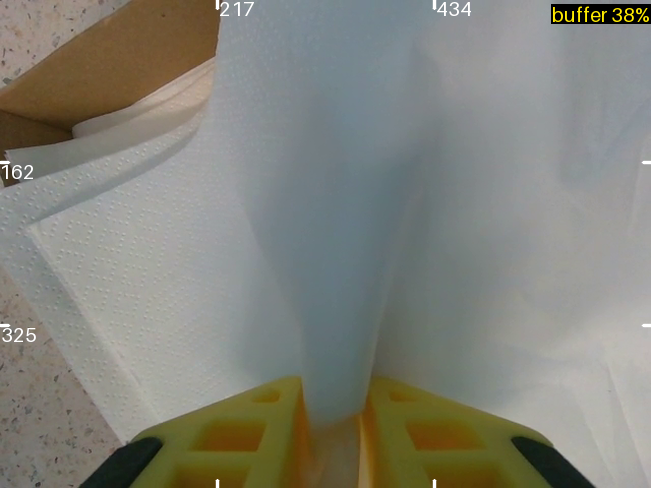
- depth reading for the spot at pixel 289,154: 10.2 cm
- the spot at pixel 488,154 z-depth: 10.4 cm
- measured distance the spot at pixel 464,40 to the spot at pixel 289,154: 5.2 cm
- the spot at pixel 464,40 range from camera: 9.9 cm
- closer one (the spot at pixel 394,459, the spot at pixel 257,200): the spot at pixel 394,459
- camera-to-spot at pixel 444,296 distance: 10.6 cm
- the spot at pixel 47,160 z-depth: 11.0 cm
